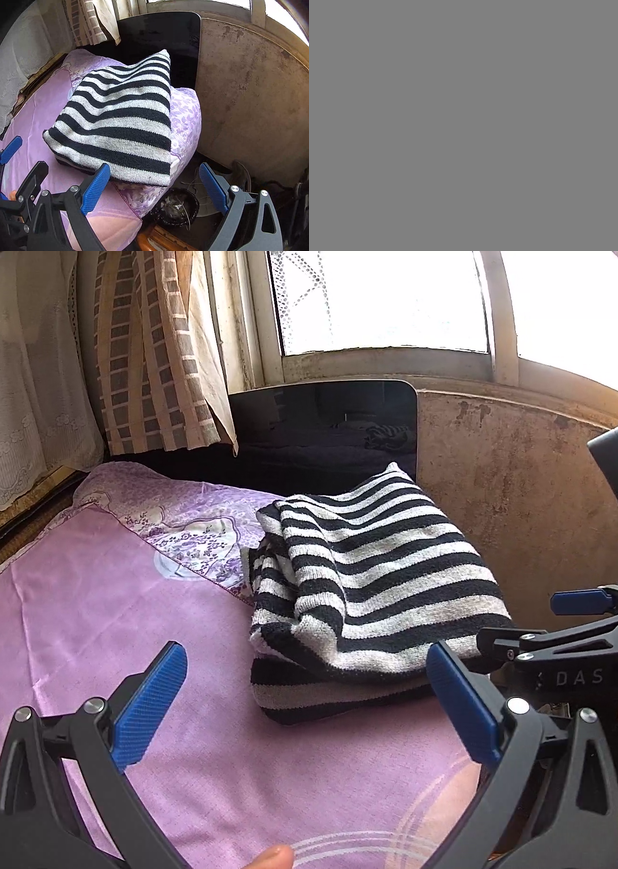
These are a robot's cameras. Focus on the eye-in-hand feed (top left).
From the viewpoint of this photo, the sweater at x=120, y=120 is 14.0 centimetres away.
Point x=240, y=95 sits 34.8 centimetres from the camera.
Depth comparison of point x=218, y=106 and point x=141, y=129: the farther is point x=218, y=106.
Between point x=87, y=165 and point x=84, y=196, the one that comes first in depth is point x=84, y=196.
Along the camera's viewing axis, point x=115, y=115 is 14.6 centimetres out.
